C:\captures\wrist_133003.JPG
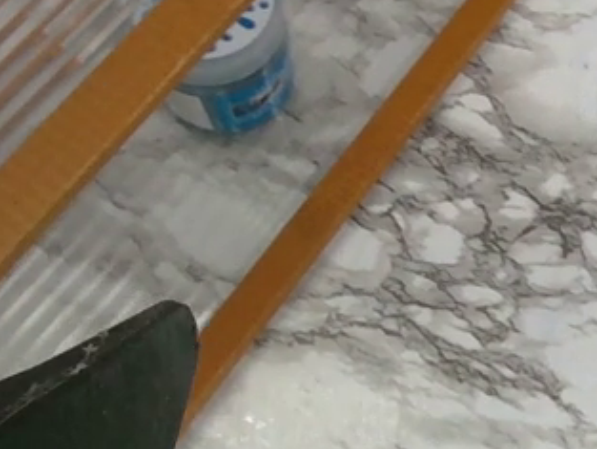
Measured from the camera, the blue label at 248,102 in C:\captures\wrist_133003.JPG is 0.391 meters away.
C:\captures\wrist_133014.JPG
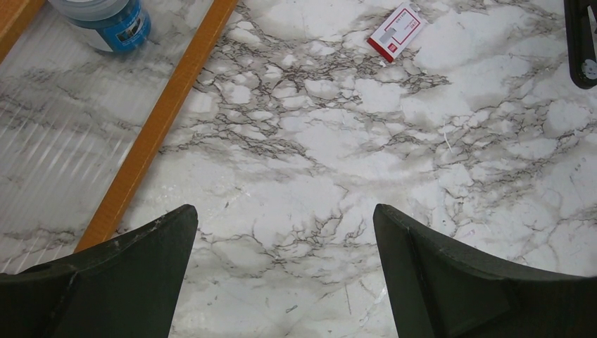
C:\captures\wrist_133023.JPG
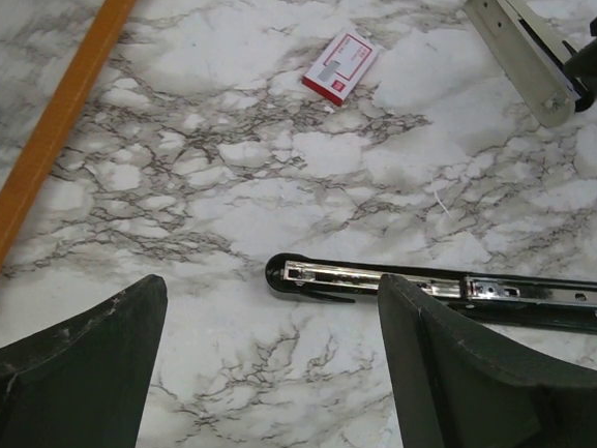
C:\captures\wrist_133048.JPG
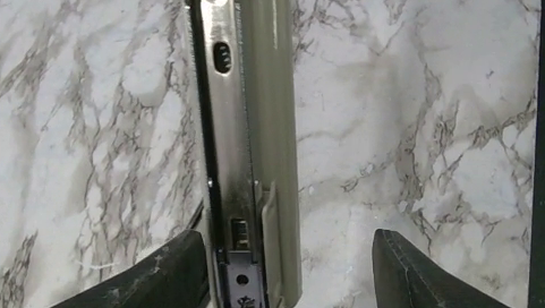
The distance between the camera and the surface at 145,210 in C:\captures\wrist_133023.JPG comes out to 0.320 meters.
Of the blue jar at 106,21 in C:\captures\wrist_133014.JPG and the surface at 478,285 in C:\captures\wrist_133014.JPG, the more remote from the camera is the blue jar at 106,21 in C:\captures\wrist_133014.JPG.
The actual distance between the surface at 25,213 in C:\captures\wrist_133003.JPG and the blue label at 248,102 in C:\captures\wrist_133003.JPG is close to 0.152 meters.
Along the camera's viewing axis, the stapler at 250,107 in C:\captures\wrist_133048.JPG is 0.154 meters out.
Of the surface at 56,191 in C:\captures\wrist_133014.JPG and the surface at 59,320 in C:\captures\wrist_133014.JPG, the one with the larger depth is the surface at 56,191 in C:\captures\wrist_133014.JPG.
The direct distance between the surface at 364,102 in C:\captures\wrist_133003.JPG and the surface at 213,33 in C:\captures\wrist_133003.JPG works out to 0.170 meters.
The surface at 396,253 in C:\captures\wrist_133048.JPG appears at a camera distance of 0.118 meters.
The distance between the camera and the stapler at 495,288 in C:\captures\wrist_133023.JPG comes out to 0.317 meters.
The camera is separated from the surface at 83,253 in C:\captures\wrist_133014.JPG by 0.086 meters.
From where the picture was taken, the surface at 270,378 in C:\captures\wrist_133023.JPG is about 0.297 meters away.
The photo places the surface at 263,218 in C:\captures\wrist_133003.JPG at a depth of 0.418 meters.
